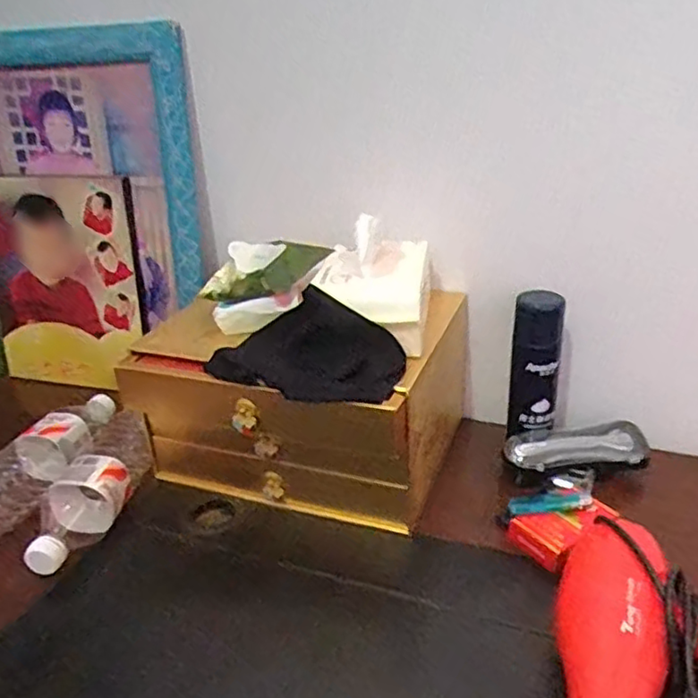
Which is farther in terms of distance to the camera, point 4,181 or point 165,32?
point 4,181

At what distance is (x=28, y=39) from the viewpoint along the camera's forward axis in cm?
79.6

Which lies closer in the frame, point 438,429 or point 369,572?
point 369,572

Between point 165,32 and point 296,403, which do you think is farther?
point 165,32

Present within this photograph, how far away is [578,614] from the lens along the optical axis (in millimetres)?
477

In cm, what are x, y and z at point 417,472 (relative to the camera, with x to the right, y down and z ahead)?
(6.6, 12.0, 63.8)

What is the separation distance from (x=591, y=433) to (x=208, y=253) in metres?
0.523

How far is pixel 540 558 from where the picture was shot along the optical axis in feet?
1.979

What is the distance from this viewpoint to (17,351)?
0.963m

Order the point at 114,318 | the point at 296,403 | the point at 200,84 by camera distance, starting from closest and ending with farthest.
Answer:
the point at 296,403 < the point at 200,84 < the point at 114,318

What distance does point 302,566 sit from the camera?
0.601 meters

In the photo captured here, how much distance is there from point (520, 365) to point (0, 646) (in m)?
0.552

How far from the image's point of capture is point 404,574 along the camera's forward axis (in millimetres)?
603

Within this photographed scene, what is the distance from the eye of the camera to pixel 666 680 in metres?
0.443

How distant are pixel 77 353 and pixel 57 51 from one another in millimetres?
407

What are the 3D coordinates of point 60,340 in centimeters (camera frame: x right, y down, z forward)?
(-42.3, -1.2, 96.5)

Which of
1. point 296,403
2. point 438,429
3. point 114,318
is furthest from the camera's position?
point 114,318

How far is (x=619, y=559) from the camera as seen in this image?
1.602 ft

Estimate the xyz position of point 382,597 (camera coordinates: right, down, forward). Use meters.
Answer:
(0.029, 0.217, 0.576)

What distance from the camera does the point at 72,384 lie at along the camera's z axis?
101.4 cm

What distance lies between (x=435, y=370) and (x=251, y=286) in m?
0.212

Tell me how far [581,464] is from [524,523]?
117mm

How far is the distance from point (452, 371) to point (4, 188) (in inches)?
26.25
